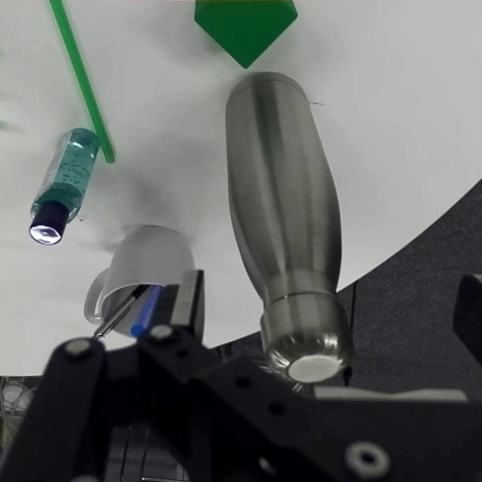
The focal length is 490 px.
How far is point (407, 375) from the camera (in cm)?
231.6
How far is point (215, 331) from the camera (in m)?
0.667
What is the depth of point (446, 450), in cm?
8.5
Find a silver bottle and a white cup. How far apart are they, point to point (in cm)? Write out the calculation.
Silver bottle: pixel (283, 195), depth ≈ 27.0 cm
White cup: pixel (154, 258), depth ≈ 49.1 cm
Offset in the image plane ≈ 11.6 cm
Depth offset = 49.1 − 27.0 = 22.1 cm
Total distance = √(offset in the image plane² + depth offset²) = √(11.6² + 22.1²) = 25.0 cm
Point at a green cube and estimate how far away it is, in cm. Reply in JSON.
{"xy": [246, 27], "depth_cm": 34.7}
